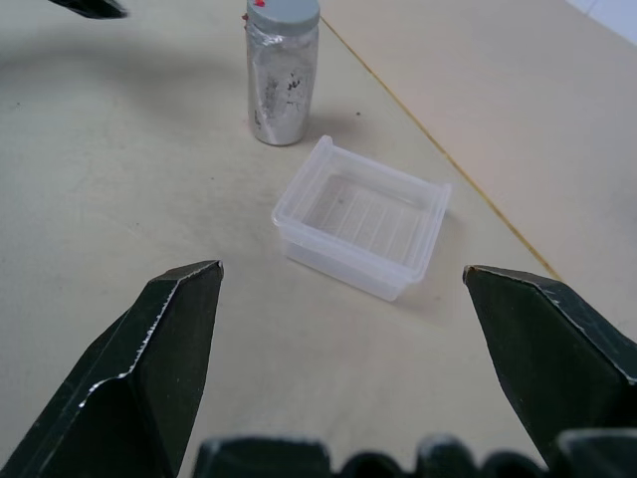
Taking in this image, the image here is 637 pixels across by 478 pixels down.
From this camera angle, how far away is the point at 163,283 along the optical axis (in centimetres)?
7.6

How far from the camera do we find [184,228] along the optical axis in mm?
284

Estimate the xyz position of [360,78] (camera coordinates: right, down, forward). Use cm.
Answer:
(4.9, -17.4, 41.9)

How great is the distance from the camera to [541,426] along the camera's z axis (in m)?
0.074

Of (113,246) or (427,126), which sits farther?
(427,126)

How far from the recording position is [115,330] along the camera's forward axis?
0.066m

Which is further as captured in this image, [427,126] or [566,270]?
[427,126]

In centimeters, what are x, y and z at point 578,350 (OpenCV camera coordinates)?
(4.3, 1.8, 6.4)

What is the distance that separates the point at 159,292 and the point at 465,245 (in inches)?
10.81

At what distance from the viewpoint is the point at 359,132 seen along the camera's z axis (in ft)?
1.209

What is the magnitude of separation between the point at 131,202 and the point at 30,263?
0.248ft

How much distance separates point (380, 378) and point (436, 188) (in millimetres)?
158

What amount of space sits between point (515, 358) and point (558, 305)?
1.8cm

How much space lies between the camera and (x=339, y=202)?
0.316 meters

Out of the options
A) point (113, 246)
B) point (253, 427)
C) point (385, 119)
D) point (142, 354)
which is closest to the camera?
point (142, 354)

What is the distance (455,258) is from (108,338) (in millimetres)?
271

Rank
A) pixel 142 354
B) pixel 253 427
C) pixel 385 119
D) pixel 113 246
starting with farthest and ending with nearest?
pixel 385 119 > pixel 113 246 > pixel 253 427 > pixel 142 354

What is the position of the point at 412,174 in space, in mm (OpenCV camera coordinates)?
(86, -58, 345)

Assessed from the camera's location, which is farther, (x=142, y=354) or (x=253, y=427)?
(x=253, y=427)

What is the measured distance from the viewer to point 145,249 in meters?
0.270

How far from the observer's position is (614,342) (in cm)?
6.2

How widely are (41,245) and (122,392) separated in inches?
10.05

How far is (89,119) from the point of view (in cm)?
33.4
